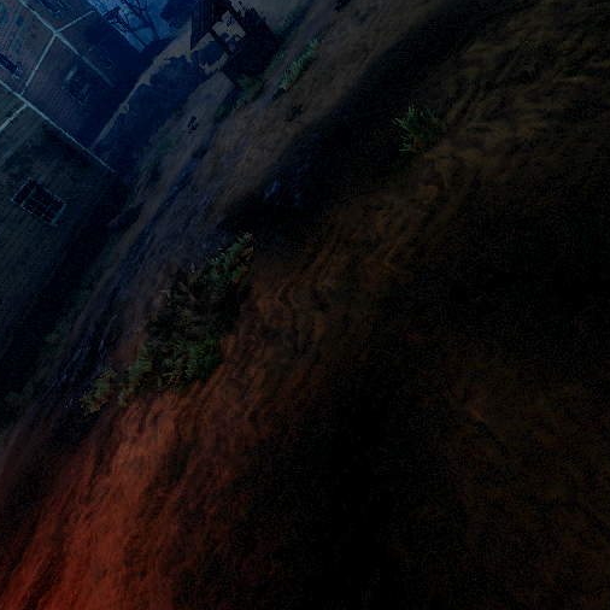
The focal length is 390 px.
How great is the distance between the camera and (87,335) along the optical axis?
9.47m

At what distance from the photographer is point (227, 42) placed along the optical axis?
60.6ft

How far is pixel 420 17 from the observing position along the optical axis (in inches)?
238

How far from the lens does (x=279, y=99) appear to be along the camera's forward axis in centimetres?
869

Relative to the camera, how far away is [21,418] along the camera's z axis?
945cm

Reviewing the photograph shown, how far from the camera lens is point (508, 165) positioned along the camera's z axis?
328cm

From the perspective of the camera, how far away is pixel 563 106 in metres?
3.25

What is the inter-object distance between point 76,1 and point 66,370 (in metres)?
31.7

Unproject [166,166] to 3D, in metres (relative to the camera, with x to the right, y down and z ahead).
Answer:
(-5.41, -5.32, 14.80)

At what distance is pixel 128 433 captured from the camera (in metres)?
5.10

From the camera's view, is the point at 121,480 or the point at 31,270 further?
the point at 31,270

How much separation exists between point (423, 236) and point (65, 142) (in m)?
18.2

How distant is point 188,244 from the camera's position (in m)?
7.66

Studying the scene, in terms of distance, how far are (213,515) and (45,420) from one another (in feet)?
22.8

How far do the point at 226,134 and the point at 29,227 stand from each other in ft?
28.2

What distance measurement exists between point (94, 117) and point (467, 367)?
107ft

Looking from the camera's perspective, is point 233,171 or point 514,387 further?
point 233,171

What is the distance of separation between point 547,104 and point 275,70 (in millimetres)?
9016

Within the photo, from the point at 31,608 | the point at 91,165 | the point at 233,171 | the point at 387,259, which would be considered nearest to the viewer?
the point at 387,259

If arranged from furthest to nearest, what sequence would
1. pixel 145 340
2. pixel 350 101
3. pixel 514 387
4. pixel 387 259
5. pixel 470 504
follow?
pixel 145 340, pixel 350 101, pixel 387 259, pixel 514 387, pixel 470 504

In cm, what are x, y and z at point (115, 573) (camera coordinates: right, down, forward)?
(-197, 277, 371)

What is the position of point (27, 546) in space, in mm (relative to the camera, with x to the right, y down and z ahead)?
(-4185, 3640, 5316)
